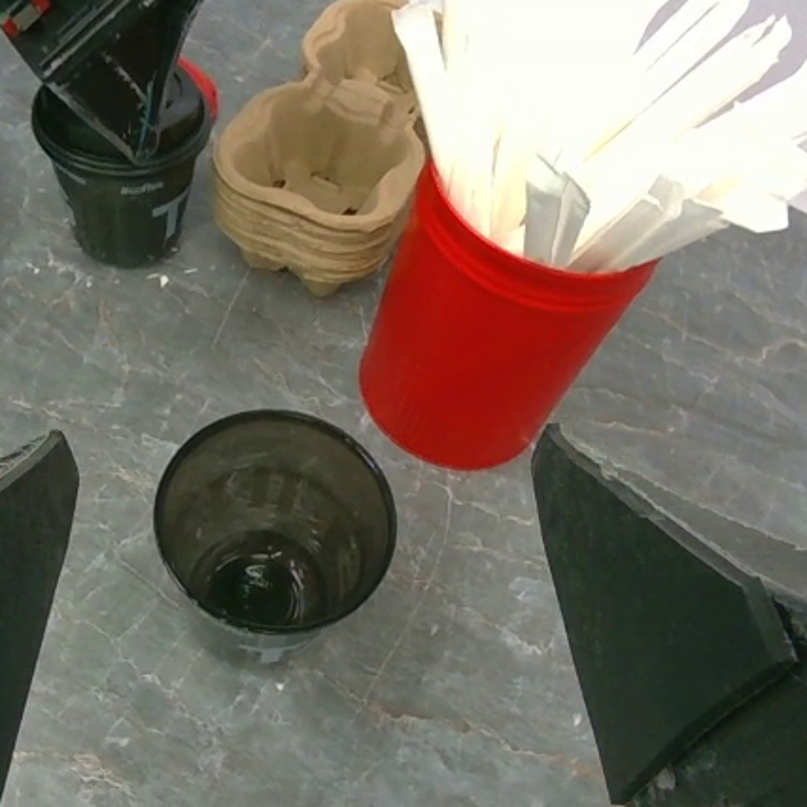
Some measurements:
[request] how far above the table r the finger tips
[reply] approximately 0.239m
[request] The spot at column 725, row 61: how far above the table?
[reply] approximately 0.210m
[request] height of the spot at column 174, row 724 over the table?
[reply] approximately 0.000m
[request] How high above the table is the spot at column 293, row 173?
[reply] approximately 0.043m
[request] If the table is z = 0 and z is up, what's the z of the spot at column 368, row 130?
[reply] approximately 0.074m
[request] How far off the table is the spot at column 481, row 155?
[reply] approximately 0.163m
